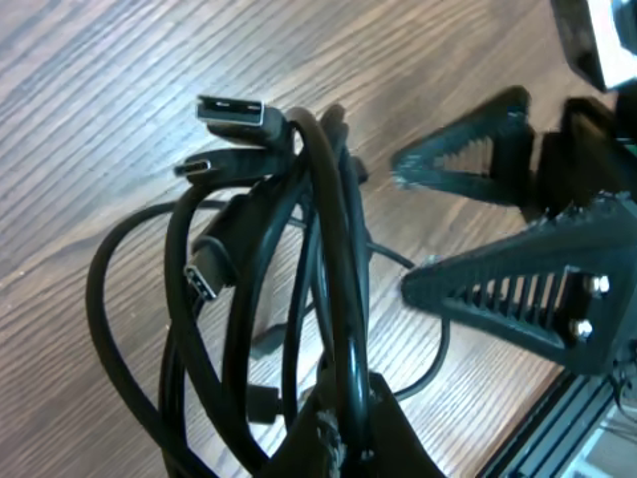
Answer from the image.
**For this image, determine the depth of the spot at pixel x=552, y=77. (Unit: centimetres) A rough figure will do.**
approximately 38 cm

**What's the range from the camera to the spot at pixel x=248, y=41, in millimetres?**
approximately 301 mm

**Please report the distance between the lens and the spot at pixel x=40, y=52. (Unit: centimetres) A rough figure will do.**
approximately 27 cm

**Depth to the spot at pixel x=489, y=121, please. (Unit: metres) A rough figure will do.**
approximately 0.21 m

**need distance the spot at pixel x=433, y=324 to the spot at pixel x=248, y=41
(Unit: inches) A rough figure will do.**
approximately 10 in

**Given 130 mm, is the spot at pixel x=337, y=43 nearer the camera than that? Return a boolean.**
false

